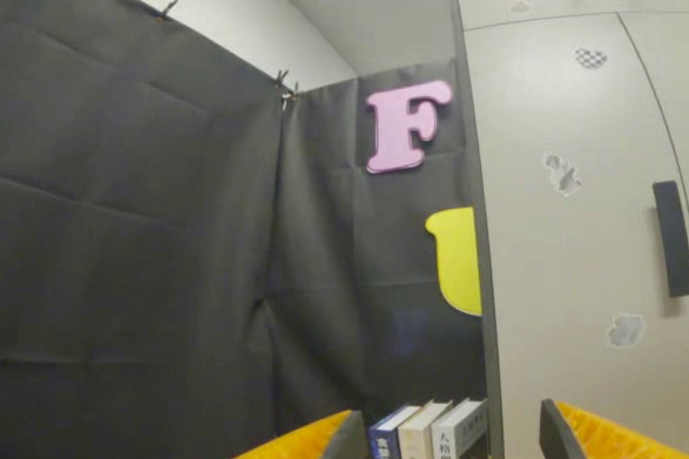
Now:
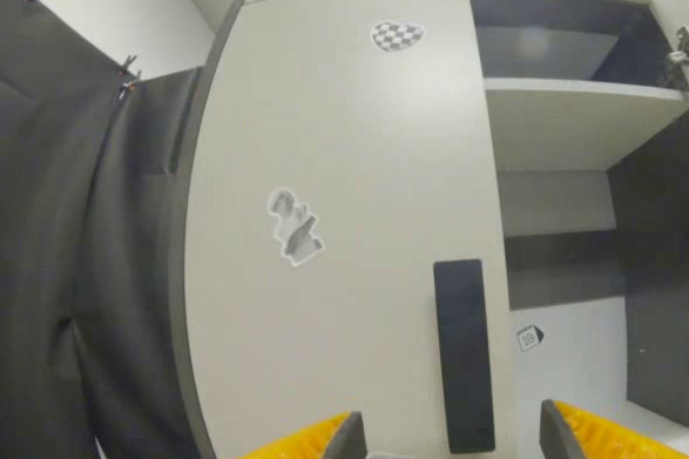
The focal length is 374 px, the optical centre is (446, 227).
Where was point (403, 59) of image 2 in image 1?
[602, 75]
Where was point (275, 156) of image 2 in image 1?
[539, 136]
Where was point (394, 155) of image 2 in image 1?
[613, 133]
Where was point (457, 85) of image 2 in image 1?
[644, 94]
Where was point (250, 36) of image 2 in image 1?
[485, 58]
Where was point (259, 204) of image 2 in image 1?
[536, 164]
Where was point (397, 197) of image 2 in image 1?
[619, 157]
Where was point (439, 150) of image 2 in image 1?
[637, 130]
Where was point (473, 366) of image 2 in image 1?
[676, 242]
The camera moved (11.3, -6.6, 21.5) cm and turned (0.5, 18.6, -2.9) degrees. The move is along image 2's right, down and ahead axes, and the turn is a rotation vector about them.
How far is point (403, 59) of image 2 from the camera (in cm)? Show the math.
Same point in image 1: (602, 75)
Lens distortion: too large to triangulate
Depth ≈ 30.4 cm
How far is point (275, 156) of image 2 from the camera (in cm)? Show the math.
Same point in image 1: (539, 136)
Lens distortion: too large to triangulate
Depth ≈ 28.0 cm
